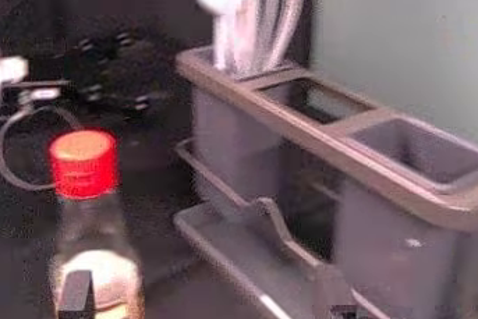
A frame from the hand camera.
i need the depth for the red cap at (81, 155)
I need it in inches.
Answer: About 10.2 inches.
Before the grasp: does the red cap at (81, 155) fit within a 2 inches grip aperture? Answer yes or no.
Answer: Yes.
